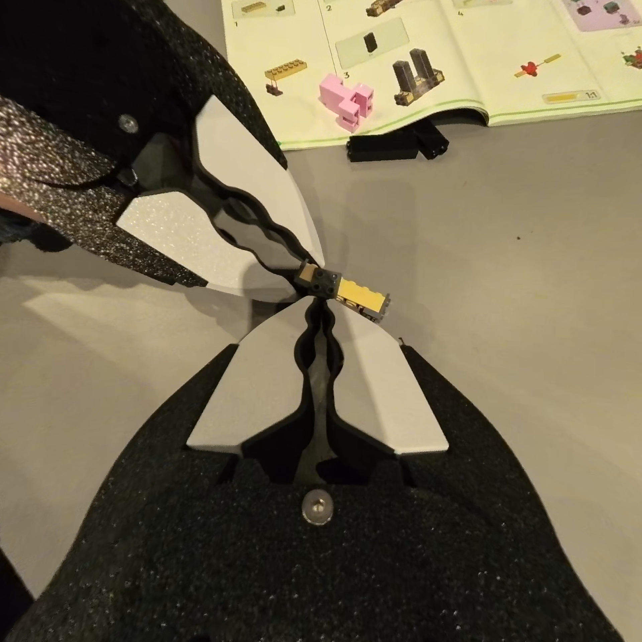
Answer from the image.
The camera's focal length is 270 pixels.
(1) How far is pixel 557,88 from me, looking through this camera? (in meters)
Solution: Approximately 0.215 meters.
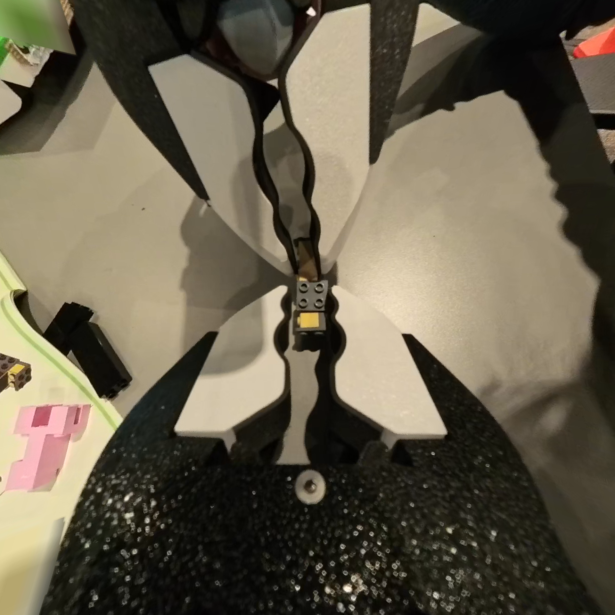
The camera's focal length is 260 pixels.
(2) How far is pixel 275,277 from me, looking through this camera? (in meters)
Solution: Approximately 0.166 meters.
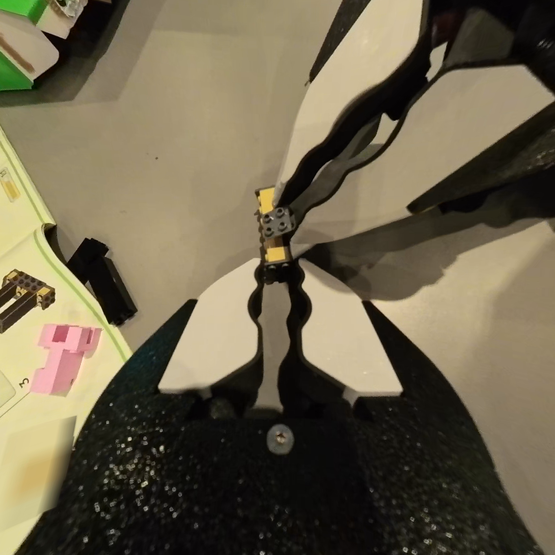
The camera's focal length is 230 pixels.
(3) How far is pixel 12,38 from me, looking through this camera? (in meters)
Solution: Approximately 0.214 meters.
